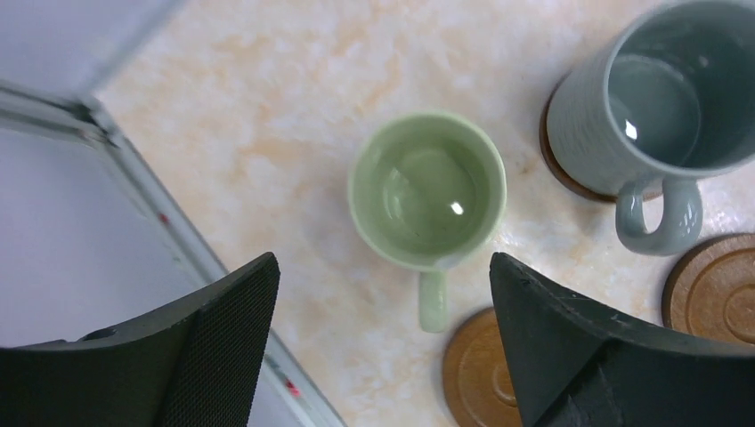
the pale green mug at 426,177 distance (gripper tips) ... 156 mm
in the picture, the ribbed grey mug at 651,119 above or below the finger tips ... above
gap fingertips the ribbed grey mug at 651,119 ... 238 mm
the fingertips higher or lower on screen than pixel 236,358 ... higher
